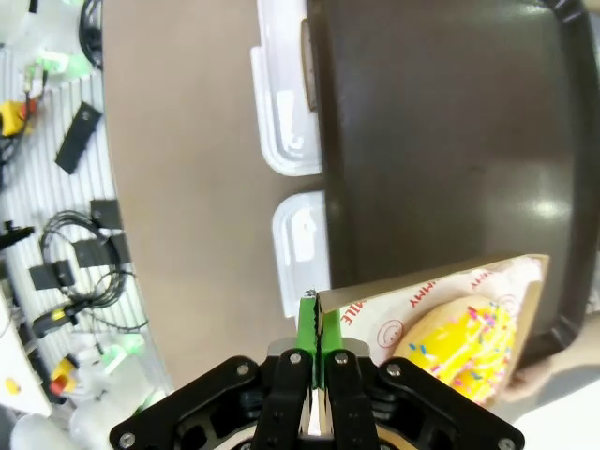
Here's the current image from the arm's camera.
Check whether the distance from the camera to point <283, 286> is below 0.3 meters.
No
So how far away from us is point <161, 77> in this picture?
0.431 meters
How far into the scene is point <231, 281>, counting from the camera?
0.508 meters
